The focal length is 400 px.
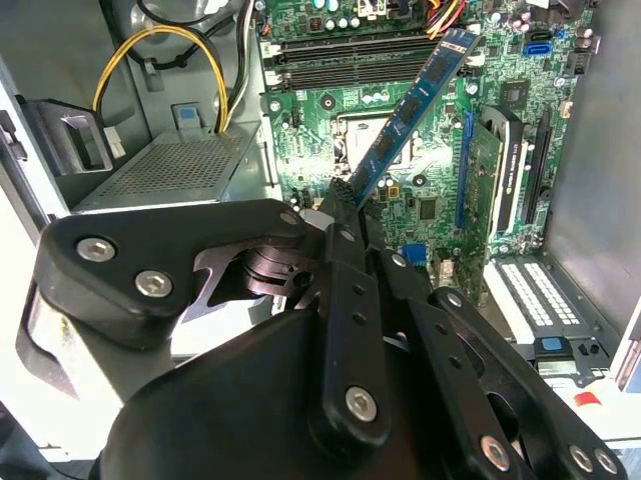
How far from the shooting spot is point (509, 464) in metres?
0.064

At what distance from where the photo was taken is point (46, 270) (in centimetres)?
6.8

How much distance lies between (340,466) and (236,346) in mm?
27

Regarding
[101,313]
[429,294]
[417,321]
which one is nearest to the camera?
[101,313]

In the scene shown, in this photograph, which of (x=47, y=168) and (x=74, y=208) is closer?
(x=47, y=168)

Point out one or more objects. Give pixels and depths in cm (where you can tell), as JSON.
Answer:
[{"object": "ram", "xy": [411, 111]}, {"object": "green expansion card", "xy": [481, 175], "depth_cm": 29.8}]

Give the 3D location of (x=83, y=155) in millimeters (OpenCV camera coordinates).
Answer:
(-120, -42, 201)

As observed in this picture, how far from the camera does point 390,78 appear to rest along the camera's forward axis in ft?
0.996

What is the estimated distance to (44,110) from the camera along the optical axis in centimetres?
18.7

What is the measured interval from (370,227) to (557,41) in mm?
260

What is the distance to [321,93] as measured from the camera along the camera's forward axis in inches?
12.38

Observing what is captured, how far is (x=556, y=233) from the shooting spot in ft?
1.183

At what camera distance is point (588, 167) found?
304 millimetres

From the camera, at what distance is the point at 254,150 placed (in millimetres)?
310

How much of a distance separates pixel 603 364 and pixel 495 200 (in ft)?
0.457

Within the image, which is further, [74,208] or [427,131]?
[427,131]

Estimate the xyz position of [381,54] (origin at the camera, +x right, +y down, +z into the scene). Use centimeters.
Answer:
(4.6, -13.7, 29.4)

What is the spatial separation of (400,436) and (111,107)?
0.296 metres
